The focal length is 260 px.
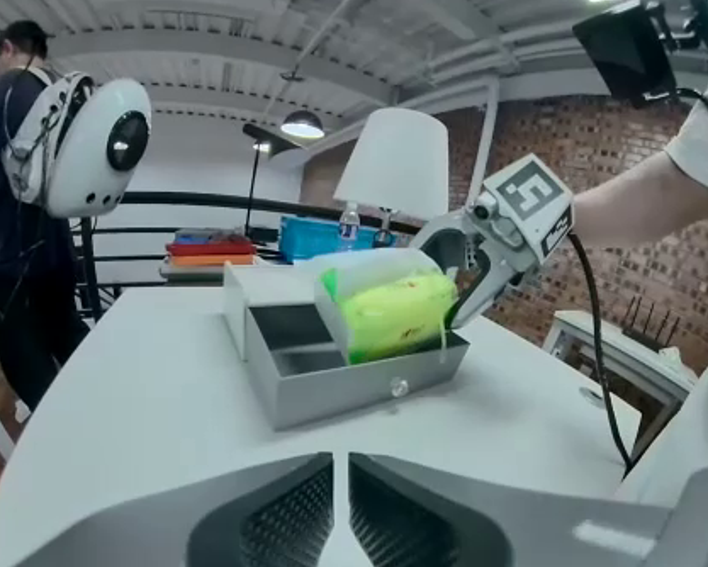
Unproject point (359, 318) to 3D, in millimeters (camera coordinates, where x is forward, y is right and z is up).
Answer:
(209, 4, -29)

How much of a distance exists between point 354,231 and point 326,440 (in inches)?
27.47

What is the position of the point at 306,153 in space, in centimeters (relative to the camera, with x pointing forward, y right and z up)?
(82.4, -15.3, 43.7)

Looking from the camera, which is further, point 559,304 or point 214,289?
point 559,304

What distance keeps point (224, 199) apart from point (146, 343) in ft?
4.72

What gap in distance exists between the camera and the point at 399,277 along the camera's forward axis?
244 mm

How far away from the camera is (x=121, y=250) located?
3098mm

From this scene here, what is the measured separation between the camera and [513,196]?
9.29 inches

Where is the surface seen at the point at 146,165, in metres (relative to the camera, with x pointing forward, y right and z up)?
(3.812, -3.711, 2.325)

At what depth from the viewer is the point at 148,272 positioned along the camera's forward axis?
298.9cm

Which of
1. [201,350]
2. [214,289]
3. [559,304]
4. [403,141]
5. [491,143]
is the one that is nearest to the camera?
[201,350]

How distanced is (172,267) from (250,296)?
0.38 meters

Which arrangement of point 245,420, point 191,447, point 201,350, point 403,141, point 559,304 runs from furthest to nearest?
point 559,304 → point 403,141 → point 201,350 → point 245,420 → point 191,447

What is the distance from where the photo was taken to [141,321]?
0.29 metres

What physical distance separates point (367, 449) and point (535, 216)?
259 mm

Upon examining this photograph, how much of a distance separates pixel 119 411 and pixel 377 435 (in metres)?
0.22

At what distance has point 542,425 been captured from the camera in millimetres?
236

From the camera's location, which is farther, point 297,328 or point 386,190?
point 386,190

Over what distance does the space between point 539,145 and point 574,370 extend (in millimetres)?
2204

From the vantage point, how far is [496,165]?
2.14 m

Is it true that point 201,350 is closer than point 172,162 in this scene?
Yes

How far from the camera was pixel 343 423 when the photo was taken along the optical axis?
0.20 m

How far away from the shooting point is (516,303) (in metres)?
1.89
